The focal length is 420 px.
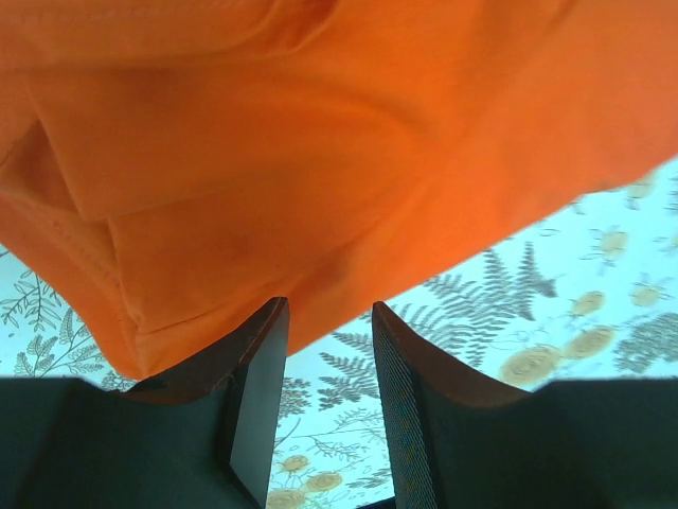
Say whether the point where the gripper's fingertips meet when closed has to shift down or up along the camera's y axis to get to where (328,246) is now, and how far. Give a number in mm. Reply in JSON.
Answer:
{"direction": "up", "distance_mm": 23}

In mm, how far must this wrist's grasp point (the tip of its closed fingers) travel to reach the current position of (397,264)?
42

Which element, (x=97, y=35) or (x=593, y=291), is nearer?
(x=97, y=35)

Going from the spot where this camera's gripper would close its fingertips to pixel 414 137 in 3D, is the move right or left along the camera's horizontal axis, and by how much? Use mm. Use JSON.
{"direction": "right", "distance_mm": 33}

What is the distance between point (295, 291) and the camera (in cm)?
16.6

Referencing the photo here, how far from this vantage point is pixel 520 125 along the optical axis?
0.522 ft

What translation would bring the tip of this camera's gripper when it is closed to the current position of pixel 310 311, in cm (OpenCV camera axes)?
(-0.7, 0.4, 2.2)

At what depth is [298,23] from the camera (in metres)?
0.128

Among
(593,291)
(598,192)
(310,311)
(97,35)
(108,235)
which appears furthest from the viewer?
(593,291)

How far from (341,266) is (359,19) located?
87 millimetres

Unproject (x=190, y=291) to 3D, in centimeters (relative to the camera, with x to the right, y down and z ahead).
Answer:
(-5.2, 1.2, 15.3)

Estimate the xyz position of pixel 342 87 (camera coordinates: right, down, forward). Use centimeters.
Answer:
(0.4, -5.9, 14.3)

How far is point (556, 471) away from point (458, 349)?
0.738ft

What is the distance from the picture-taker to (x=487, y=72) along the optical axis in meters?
0.147

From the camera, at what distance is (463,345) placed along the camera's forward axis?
246 millimetres

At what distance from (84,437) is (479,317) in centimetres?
22.5

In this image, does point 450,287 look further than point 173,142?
Yes

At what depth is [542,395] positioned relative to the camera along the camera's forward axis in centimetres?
3.5

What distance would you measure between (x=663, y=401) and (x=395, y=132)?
0.443 feet

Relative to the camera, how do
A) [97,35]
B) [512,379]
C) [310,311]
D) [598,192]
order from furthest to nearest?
[512,379]
[598,192]
[310,311]
[97,35]

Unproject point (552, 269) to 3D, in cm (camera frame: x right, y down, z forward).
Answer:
(11.9, 0.6, 22.1)

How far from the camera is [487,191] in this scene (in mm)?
171

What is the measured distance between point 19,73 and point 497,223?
7.09 inches

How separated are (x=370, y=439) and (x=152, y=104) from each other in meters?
0.253

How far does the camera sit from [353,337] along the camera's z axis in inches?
8.99

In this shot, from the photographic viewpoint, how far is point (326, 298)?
0.559ft

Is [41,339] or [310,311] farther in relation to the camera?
[41,339]
